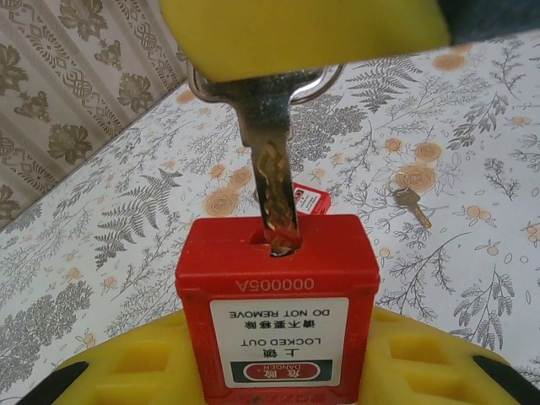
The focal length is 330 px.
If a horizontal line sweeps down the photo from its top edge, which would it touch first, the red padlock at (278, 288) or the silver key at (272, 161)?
the silver key

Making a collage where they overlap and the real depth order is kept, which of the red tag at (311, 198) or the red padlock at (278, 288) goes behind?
the red tag

